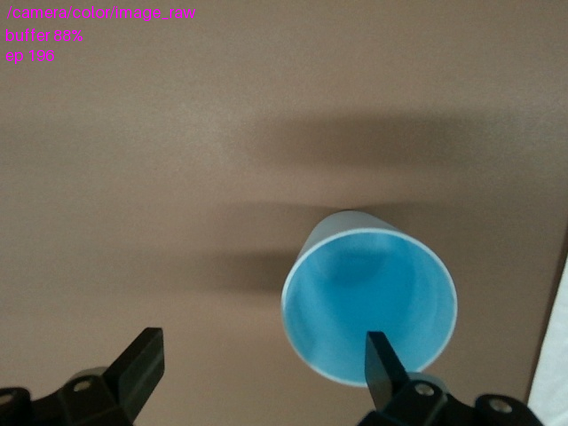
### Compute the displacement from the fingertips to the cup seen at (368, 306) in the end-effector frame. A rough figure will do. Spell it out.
Sixty millimetres to the right / three millimetres up / forty-six millimetres forward

